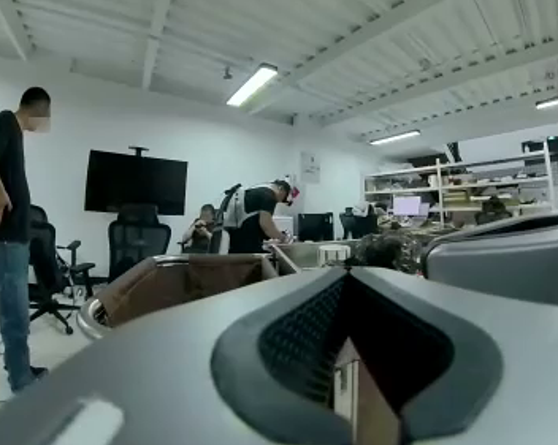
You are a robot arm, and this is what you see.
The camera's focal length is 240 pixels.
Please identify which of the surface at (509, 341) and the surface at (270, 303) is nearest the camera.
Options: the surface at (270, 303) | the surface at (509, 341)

the surface at (509, 341)

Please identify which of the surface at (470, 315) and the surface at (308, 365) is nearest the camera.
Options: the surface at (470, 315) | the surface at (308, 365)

the surface at (470, 315)

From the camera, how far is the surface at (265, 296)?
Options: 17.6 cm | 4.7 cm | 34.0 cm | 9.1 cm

9.1 cm

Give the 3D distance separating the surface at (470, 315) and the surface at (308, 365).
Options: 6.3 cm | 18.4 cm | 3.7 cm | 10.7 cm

6.3 cm

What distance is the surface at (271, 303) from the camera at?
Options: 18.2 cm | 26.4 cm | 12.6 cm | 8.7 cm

8.7 cm

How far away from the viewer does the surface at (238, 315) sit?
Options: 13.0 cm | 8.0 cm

8.0 cm

